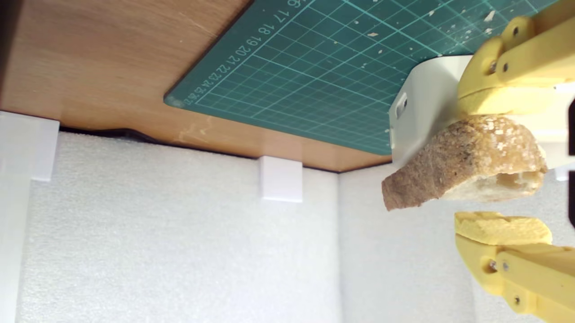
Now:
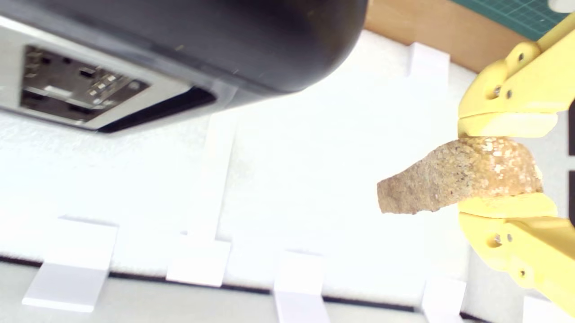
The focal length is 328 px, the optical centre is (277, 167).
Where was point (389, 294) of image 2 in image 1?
out of view
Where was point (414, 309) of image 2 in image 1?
out of view
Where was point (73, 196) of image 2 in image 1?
out of view
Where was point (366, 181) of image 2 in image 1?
out of view
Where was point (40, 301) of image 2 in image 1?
out of view
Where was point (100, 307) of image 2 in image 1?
out of view
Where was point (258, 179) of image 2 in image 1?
out of view
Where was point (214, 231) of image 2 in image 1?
out of view
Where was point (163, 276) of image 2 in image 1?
out of view
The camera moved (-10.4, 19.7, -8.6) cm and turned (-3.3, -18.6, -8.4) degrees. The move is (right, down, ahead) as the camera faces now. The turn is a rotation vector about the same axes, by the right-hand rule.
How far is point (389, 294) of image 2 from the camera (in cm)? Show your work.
In image 1: out of view, so can't triangulate
Depth ≈ 52.5 cm
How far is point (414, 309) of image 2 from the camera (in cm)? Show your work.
In image 1: out of view, so can't triangulate
Depth ≈ 53.8 cm
